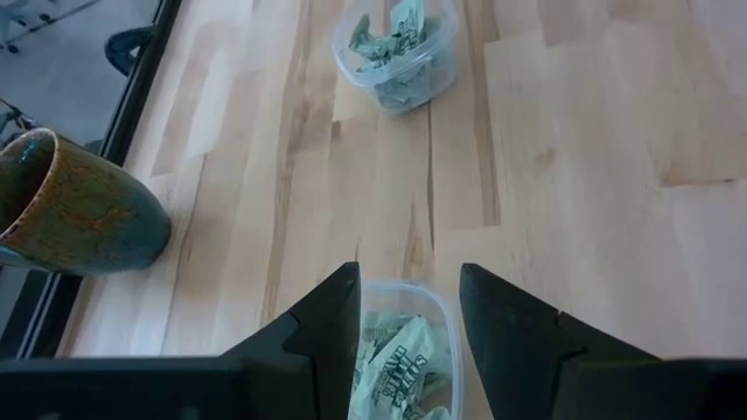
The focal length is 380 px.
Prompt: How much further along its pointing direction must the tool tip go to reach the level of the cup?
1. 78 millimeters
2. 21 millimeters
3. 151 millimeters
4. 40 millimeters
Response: 3. 151 millimeters

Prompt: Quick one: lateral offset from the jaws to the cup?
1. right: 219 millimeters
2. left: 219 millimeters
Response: 2. left: 219 millimeters

